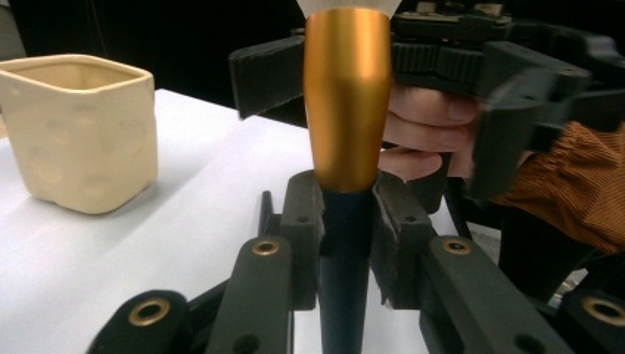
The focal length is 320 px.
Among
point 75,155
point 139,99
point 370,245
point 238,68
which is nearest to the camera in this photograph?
point 370,245

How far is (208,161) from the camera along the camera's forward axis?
0.378 m

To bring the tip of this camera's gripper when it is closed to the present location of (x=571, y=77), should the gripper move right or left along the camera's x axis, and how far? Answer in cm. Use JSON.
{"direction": "right", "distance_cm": 6.3}

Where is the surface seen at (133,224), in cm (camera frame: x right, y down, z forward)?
(-15.0, 4.0, 26.6)

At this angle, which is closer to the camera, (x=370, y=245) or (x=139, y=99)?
(x=370, y=245)

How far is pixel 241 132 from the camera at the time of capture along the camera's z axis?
46.5cm

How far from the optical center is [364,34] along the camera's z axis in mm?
71

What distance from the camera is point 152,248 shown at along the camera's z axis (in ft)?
0.816

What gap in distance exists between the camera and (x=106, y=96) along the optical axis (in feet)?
0.735

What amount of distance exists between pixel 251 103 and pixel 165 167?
0.852 ft

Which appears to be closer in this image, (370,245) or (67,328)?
(370,245)

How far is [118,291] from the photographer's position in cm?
21.1

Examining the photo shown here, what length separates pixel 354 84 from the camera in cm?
7.3

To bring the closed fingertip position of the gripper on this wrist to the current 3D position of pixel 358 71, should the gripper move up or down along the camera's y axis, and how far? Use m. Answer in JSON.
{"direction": "up", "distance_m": 0.031}

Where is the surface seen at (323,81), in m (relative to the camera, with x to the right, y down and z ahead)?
(0.002, -0.022, 0.075)

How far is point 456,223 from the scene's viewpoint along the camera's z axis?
1.205 ft

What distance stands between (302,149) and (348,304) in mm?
373

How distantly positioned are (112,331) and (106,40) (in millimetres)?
1136

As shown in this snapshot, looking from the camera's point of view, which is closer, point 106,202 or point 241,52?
point 241,52

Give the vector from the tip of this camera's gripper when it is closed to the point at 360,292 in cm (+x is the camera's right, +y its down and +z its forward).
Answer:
(0.4, 2.6, -2.0)

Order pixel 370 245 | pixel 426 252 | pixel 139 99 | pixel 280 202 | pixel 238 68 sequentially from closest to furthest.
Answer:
pixel 426 252, pixel 370 245, pixel 238 68, pixel 139 99, pixel 280 202

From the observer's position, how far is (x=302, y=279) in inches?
2.86

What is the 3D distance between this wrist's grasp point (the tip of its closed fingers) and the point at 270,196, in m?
0.223

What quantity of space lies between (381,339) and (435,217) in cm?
18.7

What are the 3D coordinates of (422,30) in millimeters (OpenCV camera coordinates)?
(50, -67, 145)

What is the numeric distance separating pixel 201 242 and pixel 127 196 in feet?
0.262

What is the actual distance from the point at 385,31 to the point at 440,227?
31.6cm
